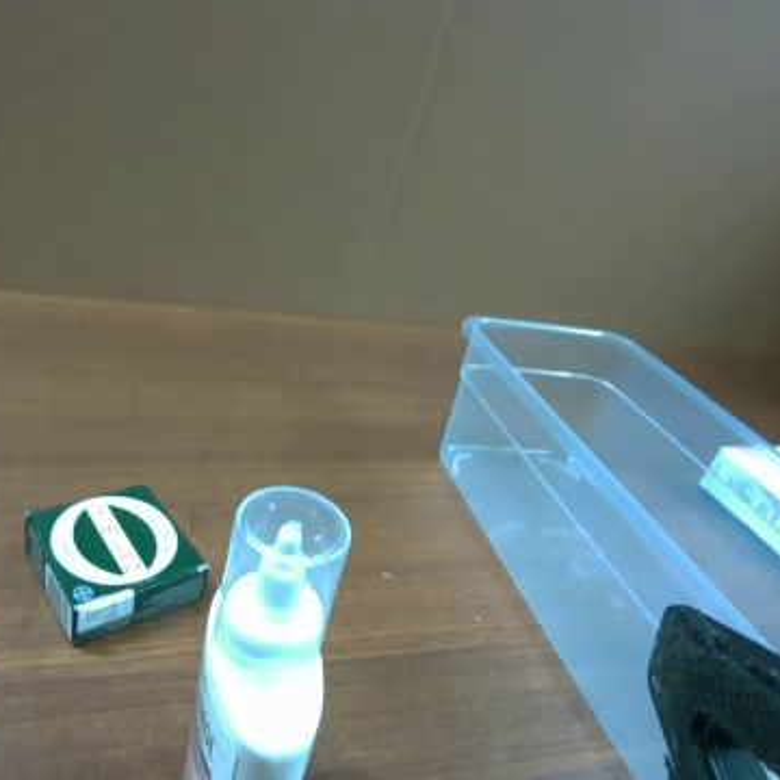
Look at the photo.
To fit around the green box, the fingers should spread 64 millimeters.
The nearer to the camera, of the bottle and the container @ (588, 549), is the bottle.
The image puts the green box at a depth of 309 millimeters.
